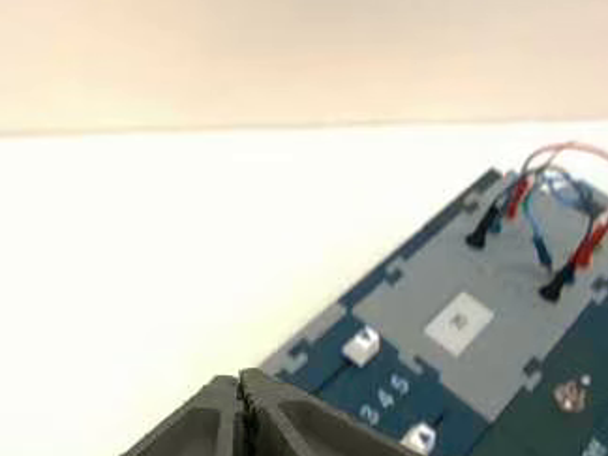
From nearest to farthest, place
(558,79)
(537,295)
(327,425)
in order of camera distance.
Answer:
(327,425)
(537,295)
(558,79)

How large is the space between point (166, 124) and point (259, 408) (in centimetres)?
54.2

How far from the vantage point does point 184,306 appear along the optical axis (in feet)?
1.75

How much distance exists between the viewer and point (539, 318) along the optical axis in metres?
0.52

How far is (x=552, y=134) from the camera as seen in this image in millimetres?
781

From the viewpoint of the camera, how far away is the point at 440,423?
1.458 ft

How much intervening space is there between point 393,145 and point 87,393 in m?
0.36

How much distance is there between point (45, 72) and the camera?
569mm

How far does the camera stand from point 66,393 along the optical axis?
1.523 ft

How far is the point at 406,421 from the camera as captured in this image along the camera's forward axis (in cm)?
43.8

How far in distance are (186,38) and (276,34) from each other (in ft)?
0.22

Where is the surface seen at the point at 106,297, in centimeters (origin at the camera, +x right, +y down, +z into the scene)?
(-13.1, 4.6, 52.2)

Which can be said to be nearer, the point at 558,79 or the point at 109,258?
the point at 109,258

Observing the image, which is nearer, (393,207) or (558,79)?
(393,207)

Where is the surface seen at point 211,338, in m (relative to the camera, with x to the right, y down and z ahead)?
(-0.061, 0.072, 0.520)

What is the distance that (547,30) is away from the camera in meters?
0.70

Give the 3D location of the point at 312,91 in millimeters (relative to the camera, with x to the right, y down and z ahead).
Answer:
(4, -109, 662)

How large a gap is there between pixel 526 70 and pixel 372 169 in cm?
16.0

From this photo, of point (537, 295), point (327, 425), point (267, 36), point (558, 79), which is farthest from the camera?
point (558, 79)

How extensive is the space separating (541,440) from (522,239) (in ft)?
0.52

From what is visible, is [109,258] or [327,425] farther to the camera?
[109,258]

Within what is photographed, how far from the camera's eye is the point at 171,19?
57.2cm

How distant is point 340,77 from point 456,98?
0.12 metres
